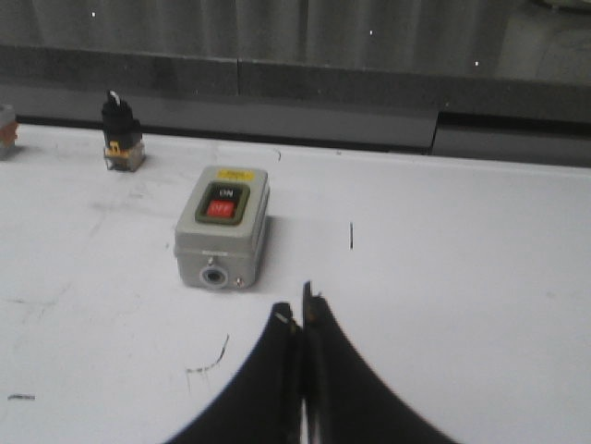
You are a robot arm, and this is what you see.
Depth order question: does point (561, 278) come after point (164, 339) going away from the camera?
Yes

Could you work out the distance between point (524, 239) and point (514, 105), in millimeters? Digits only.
155

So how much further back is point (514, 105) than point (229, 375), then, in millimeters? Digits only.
200

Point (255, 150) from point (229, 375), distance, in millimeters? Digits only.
299

